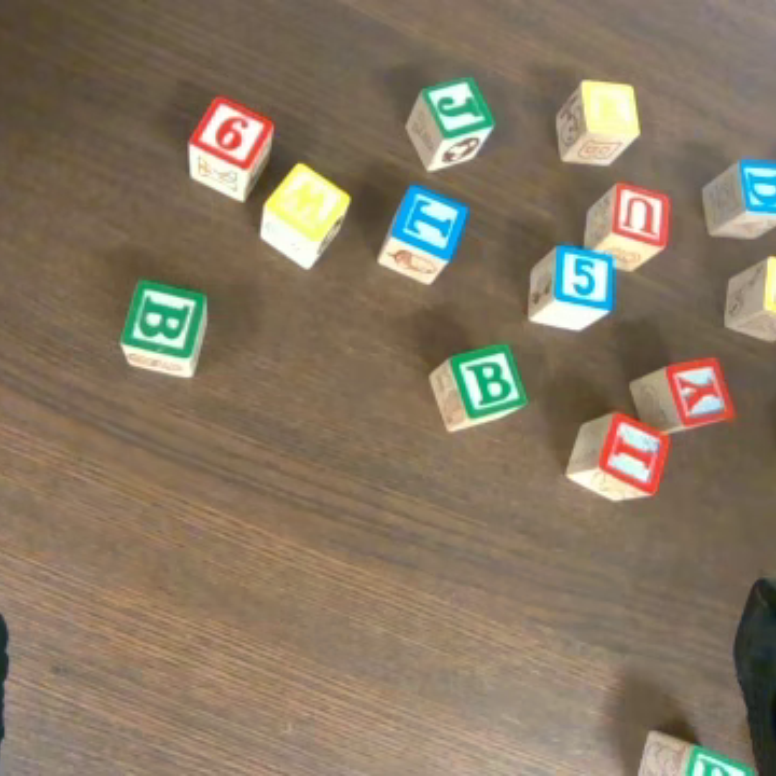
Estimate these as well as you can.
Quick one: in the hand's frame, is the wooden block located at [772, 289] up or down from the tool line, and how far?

Down 3.9 centimeters.

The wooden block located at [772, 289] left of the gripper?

No.

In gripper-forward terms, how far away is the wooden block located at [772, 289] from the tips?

Roughly 27.3 centimeters.

